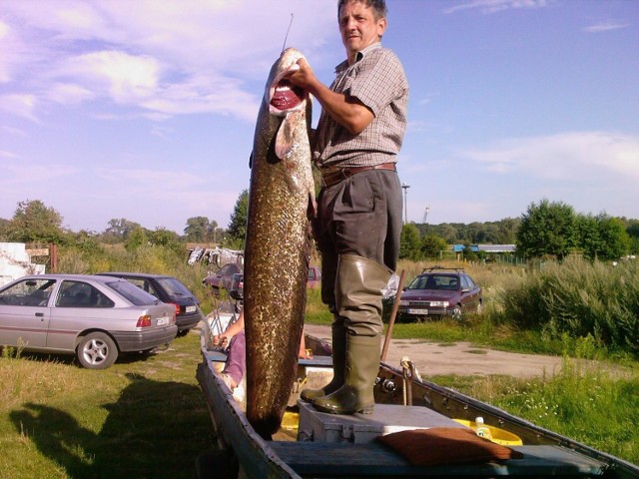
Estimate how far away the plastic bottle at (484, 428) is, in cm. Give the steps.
Endpoints: (477, 416), (491, 440)
True size ≈ 16.2 cm
Size in the image = √((491 − 477)² + (440 − 416)²) = 28 px
Focal length ≈ 650 px
Distance from the camera = focal length × true size / size in the image = 650 × 16.2 / 28 = 376.1 cm
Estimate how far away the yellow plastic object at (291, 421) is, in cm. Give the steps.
Endpoints: (289, 411), (289, 431)
True size ≈ 17.1 cm
Size in the image = 431 − 411 = 20 px
Distance from the camera = focal length × true size / size in the image = 650 × 17.1 / 20 = 555.8 cm
